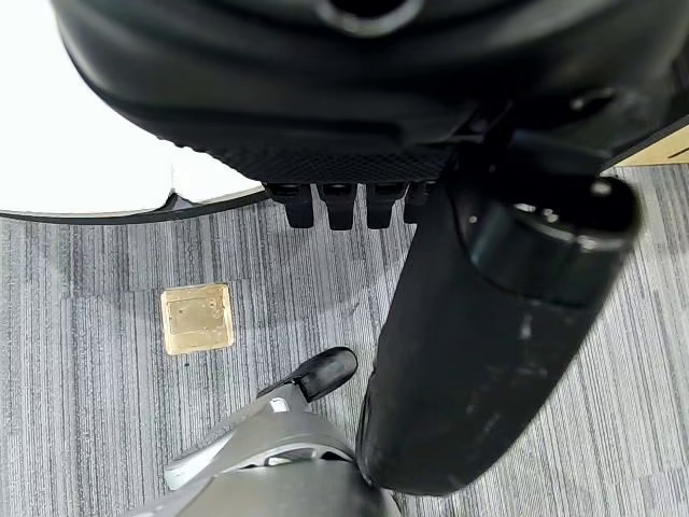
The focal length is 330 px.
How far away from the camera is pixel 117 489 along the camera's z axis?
1.856 ft

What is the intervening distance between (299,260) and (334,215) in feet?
1.642

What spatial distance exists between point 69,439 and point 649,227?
1238mm

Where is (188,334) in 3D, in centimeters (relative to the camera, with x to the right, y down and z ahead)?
(-31.4, 11.5, 60.1)

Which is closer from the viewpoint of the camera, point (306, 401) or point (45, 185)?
point (45, 185)

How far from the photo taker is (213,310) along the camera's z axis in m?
0.610

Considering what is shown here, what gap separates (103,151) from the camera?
25.9 centimetres

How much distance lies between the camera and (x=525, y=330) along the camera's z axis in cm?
5.4

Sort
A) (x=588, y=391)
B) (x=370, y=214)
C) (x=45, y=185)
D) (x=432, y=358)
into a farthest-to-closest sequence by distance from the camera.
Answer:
1. (x=588, y=391)
2. (x=45, y=185)
3. (x=370, y=214)
4. (x=432, y=358)

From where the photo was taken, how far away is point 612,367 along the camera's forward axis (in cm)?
68.7

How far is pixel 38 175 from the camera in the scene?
0.249 meters

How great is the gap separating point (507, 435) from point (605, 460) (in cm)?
83.1

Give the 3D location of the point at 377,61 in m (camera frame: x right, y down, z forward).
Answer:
(0.002, -0.028, 0.044)

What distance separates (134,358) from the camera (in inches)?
23.28

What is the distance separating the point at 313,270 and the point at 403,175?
57.3 centimetres

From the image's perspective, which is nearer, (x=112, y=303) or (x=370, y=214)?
(x=370, y=214)

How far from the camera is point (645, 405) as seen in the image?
2.247 feet

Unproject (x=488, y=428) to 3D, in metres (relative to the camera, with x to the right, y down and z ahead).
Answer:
(0.026, 0.032, 0.066)

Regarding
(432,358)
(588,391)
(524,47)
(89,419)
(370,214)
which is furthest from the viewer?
(588,391)

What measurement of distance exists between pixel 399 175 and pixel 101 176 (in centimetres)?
28.2

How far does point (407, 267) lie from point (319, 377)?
1.869 ft

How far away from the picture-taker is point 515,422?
0.213 feet

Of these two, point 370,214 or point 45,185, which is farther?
point 45,185
